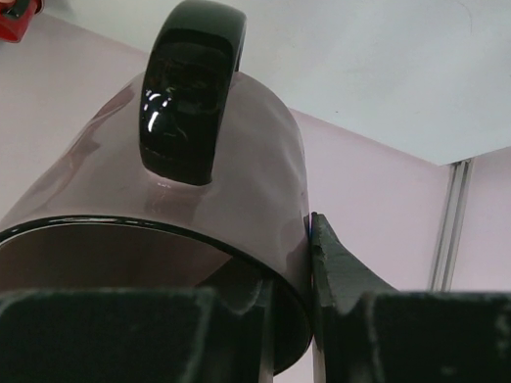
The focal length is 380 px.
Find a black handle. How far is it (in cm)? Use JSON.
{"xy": [197, 50], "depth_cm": 7.1}
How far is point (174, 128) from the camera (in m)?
0.073
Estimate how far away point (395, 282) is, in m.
0.737
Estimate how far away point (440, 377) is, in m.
0.028
